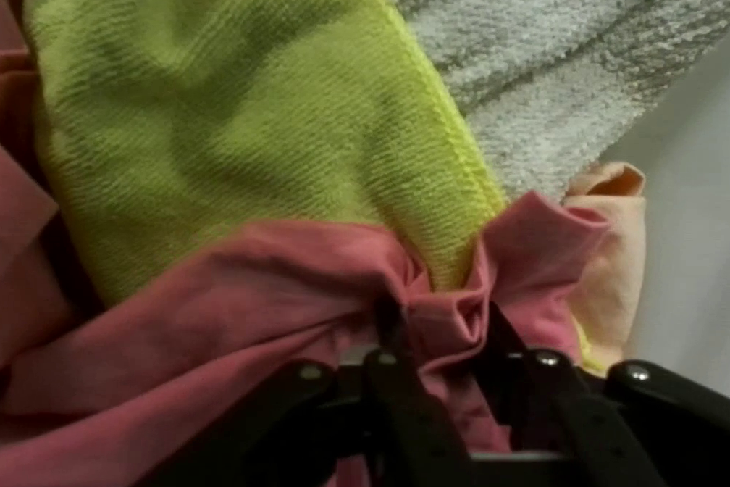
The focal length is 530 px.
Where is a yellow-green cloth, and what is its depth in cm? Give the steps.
Location: (237, 110)
Endpoints: (38, 153), (468, 132)
Size in the image = √((468 − 38)² + (153 − 132)²) = 431 px
Actual size ≈ 11.4 cm
Depth = focal length × actual size ÷ size in the image = 530 × 11.4 ÷ 431 = 14.0 cm
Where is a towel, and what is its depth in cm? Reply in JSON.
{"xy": [558, 69], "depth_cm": 16.1}
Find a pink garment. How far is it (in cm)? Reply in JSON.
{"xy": [40, 404], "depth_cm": 15.7}
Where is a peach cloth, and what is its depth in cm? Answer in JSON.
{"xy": [607, 188], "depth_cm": 17.8}
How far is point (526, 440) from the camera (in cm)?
12.7
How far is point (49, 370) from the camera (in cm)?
15.1
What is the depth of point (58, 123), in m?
0.135
